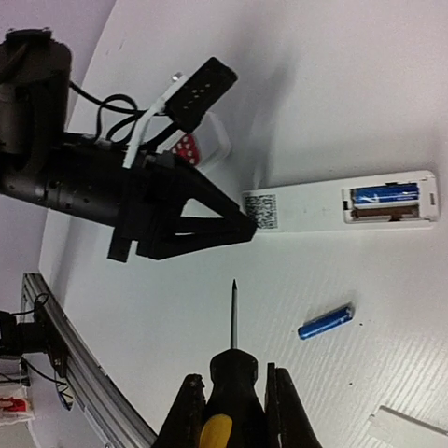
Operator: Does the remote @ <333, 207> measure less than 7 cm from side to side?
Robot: Yep.
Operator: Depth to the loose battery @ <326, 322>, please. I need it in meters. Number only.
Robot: 0.214
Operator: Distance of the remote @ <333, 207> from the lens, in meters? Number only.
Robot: 0.209
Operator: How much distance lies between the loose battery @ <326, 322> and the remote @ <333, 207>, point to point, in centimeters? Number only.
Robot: 8.1
